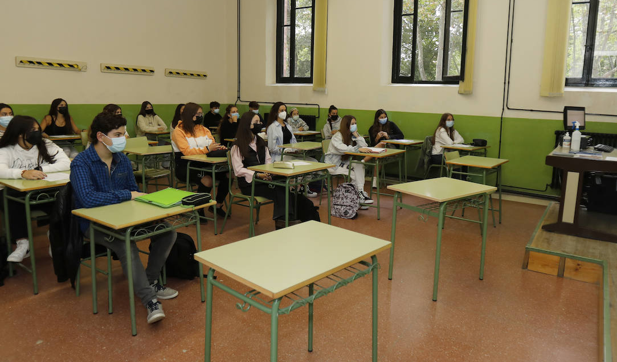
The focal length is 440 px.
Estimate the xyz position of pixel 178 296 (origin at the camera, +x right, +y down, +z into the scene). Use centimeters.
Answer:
(-84, 74, 291)

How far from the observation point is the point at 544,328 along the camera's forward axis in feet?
8.28

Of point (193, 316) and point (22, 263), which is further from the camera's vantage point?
point (22, 263)

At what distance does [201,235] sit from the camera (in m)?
4.21

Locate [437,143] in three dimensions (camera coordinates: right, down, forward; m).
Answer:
(1.80, -0.52, 5.98)

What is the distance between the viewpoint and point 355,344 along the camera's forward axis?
2356mm

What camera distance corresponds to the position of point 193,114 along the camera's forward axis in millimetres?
4728

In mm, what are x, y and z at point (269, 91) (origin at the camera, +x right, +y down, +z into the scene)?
(-750, -1761, 8519)

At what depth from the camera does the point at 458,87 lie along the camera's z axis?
244 inches

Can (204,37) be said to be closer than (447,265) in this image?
No

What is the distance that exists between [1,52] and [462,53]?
6.16 metres

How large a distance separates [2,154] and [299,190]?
2426mm

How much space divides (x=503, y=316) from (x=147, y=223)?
219 cm

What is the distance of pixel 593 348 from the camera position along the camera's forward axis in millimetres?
2320

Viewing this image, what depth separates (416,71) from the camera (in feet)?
22.4

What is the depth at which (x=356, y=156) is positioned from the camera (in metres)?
5.32

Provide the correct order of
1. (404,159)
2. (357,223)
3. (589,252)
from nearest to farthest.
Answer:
(589,252), (357,223), (404,159)

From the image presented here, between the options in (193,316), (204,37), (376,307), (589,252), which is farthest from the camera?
(204,37)

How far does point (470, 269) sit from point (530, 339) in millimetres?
993

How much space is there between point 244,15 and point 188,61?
152 centimetres

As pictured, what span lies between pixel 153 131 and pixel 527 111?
5570 millimetres

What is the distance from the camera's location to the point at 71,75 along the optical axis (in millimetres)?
6560
